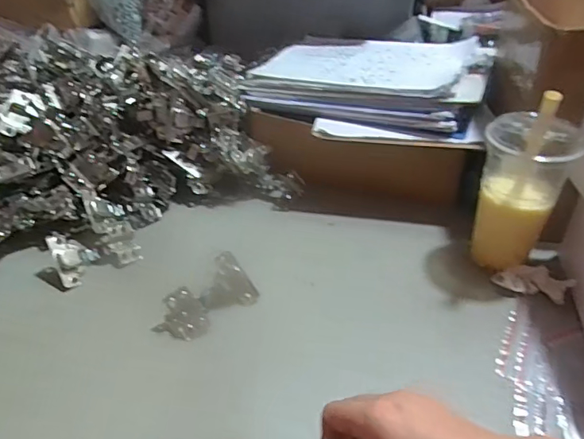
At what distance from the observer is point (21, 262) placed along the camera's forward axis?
0.57 meters

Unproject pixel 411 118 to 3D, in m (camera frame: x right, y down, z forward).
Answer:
(0.144, -0.120, 0.617)

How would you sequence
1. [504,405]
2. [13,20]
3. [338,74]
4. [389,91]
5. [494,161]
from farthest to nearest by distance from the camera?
1. [13,20]
2. [338,74]
3. [389,91]
4. [494,161]
5. [504,405]

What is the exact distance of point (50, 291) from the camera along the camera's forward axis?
539mm

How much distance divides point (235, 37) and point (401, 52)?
0.32 meters

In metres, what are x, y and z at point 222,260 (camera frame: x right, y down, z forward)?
(-0.073, 0.043, 0.525)

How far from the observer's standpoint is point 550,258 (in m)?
0.60

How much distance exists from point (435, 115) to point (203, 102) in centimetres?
29.6

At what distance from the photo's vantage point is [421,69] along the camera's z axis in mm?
708

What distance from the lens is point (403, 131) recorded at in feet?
2.03

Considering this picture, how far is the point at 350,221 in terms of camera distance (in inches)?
25.78

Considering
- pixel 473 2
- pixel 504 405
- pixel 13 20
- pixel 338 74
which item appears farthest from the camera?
pixel 473 2

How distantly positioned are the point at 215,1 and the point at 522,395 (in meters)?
0.78

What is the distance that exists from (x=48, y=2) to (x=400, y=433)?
3.026 ft

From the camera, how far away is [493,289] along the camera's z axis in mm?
544

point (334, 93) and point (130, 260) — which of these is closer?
point (130, 260)

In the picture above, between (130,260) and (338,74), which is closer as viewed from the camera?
(130,260)

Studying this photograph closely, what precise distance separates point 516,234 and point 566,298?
8.5cm

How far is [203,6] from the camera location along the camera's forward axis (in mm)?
917

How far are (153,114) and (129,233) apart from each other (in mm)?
164

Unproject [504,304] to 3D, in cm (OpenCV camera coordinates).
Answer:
(22.4, 9.1, 52.7)

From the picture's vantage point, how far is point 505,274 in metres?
0.56

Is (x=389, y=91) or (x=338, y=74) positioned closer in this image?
(x=389, y=91)
